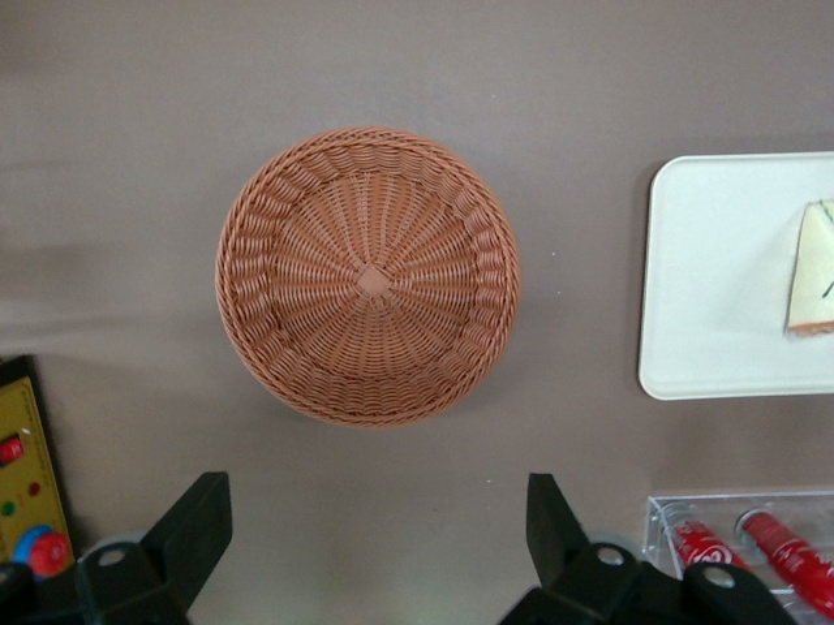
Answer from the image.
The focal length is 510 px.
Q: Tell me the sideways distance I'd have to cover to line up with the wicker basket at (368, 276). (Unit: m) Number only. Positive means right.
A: -0.040
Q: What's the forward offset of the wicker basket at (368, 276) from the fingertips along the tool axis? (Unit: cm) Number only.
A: 37.6
